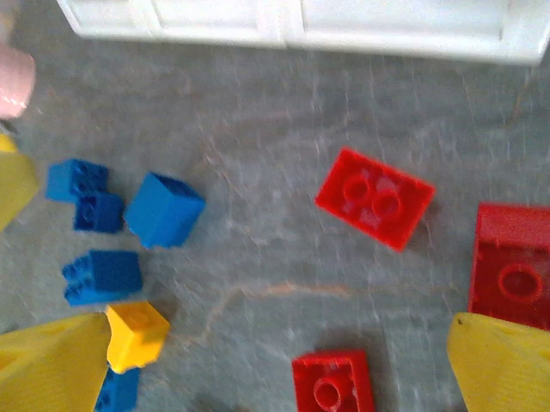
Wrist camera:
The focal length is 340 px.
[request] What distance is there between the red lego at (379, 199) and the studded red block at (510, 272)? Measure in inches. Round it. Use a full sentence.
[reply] distance from the red lego at (379, 199) to the studded red block at (510, 272) is roughly 2 inches
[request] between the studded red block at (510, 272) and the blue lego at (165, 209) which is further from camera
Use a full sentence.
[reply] Between the studded red block at (510, 272) and the blue lego at (165, 209), the greater distance from the camera belongs to the blue lego.
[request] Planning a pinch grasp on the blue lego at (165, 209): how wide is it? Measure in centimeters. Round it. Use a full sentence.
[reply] Edge to edge, the blue lego at (165, 209) spans 4 centimeters.
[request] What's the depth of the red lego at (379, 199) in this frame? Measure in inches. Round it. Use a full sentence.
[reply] Relative to the camera, the red lego at (379, 199) sits at a depth of 6 inches.
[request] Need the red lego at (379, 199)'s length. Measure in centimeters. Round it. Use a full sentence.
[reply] Tip to tip, the red lego at (379, 199) measures about 5 centimeters.
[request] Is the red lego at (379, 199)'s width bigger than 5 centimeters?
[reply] No.
